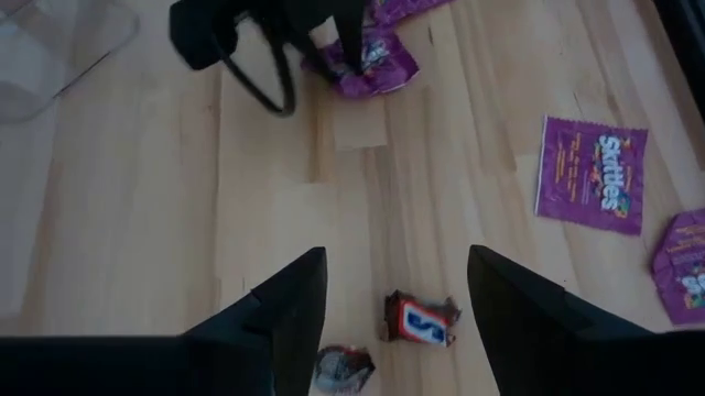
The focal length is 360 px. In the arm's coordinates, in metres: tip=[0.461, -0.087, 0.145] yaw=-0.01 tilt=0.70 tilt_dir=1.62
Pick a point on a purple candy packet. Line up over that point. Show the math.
Purple candy packet: at (390, 66)
Going straight down, the gripper lands at: (381, 297)
Offset right in the picture ≈ 0.011 m
Offset up in the picture ≈ 0.183 m
Picture right, in the arm's axes = (cos(yaw), sin(yaw)) = (cos(-0.01), sin(-0.01)) = (1.000, -0.010)
Picture up, in the arm's axes = (-sin(yaw), cos(yaw)) = (0.010, 1.000)
Move = offset right × picture right + offset up × picture up = 0.011 × (1.000, -0.010) + 0.183 × (0.010, 1.000) = (0.013, 0.183) m
New position = tip + move = (0.461, -0.087) + (0.013, 0.183) = (0.474, 0.096) m
Length of the move = √(0.013² + 0.183²) = 0.183 m
Lined up before the move (within 0.02 m)? 0.183 ≥ 0.02, so no
